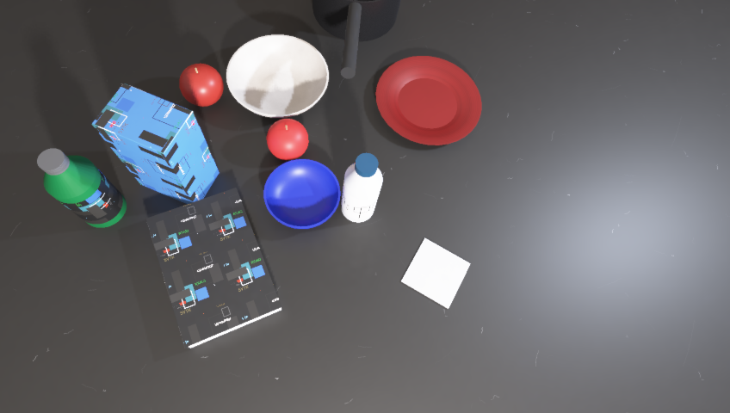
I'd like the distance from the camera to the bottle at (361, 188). 622 millimeters
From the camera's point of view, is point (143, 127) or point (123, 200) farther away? point (123, 200)
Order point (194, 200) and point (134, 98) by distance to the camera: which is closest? point (134, 98)
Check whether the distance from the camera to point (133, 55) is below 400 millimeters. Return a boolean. false
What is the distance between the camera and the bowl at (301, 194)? 729 millimeters
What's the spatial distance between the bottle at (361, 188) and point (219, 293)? 243 millimeters
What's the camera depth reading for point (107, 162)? 722 millimeters
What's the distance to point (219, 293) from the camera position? 634 millimeters
